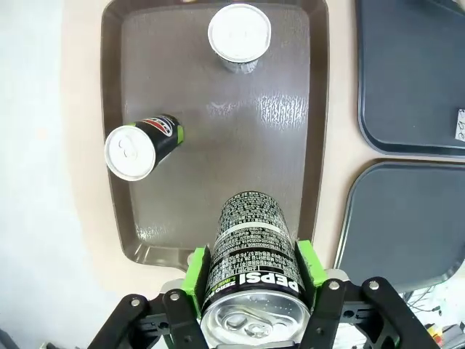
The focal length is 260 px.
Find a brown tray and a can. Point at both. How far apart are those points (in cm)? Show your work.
Brown tray: pixel (256, 136), depth ≈ 33.8 cm
Can: pixel (254, 303), depth ≈ 10.0 cm
Offset in the image plane ≈ 10.8 cm
Depth offset = 33.8 - 10.0 = 23.8 cm
Straight-line distance = √(offset in the image plane² + depth offset²) = √(10.8² + 23.8²) = 26.1 cm
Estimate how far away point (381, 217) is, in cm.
37.2
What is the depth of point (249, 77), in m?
0.313
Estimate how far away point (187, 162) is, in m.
0.353
